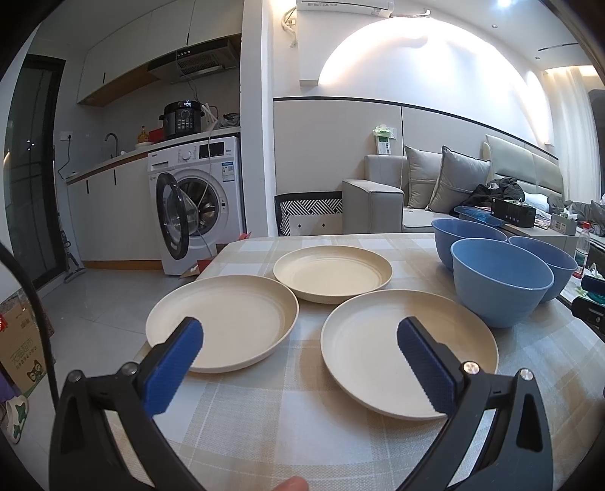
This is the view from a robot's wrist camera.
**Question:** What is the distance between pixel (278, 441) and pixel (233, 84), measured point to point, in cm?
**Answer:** 212.2 cm

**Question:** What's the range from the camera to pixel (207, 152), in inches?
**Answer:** 45.1 in

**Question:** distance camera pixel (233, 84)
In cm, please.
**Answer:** 150.0 cm

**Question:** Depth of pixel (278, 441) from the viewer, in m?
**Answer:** 0.136 m

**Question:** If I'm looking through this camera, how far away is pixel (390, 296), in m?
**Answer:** 0.292 m

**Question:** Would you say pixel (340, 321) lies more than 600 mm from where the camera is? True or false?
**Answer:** False

